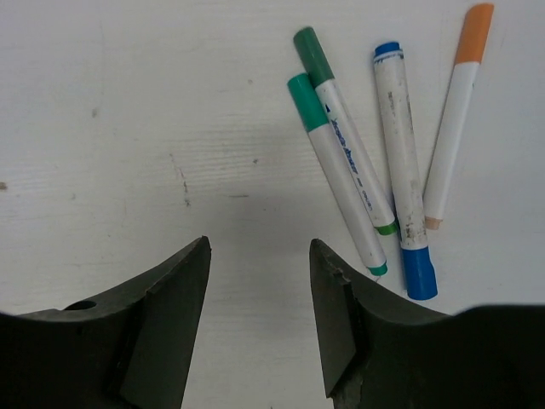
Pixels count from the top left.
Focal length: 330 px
jaw tip to the short green plastic cap at (305, 40) distance - 11 cm
the short blue plastic cap at (419, 270) horizontal offset from tool tip - right 9 cm
